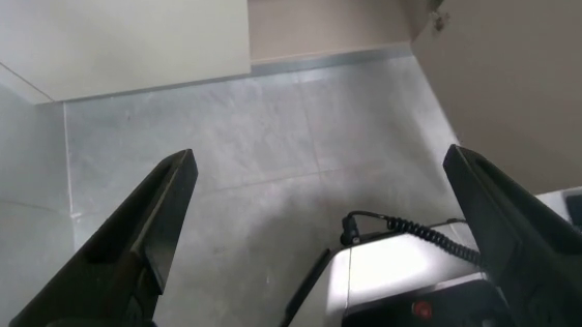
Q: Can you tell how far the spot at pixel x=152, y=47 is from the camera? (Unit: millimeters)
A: 535mm
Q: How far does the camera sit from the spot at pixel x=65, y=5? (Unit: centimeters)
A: 42.6cm
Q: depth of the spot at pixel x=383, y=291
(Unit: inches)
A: 20.2in
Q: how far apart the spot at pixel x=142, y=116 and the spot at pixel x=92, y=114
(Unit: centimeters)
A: 10.0cm
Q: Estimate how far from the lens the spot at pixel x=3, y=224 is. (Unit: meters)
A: 0.538m
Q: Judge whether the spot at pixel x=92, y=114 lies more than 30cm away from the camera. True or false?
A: true
